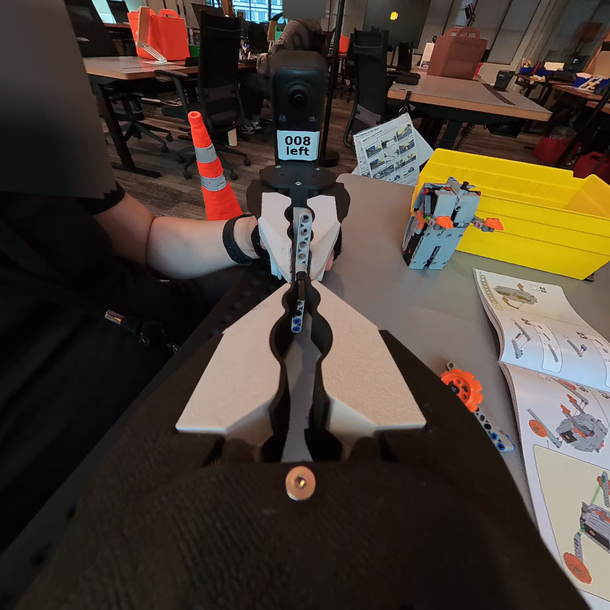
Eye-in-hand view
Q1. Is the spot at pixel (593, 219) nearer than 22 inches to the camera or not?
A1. Yes.

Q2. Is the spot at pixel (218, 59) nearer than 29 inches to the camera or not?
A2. No.

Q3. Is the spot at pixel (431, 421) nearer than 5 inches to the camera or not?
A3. Yes.

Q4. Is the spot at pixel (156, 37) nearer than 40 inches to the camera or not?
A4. No.

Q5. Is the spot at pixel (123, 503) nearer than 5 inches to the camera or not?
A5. Yes.

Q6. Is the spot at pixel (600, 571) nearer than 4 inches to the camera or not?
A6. No.

